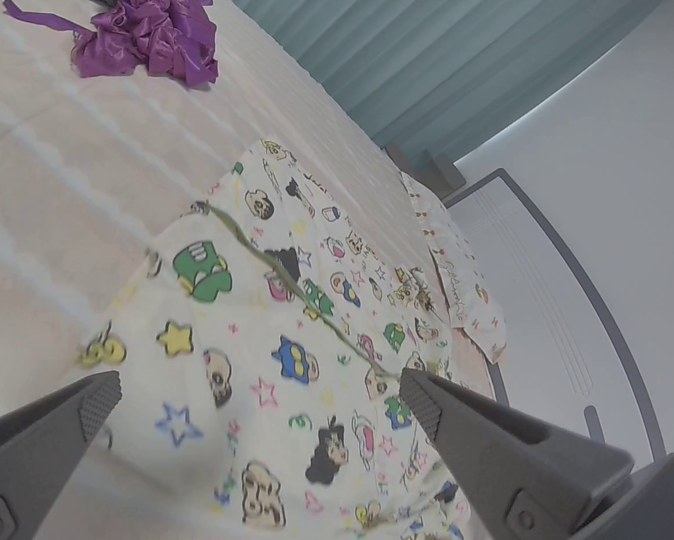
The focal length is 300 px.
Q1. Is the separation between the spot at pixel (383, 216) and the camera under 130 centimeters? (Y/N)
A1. Y

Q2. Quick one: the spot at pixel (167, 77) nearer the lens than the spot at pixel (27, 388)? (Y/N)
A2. N

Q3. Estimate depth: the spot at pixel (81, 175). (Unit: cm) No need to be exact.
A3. 15 centimeters

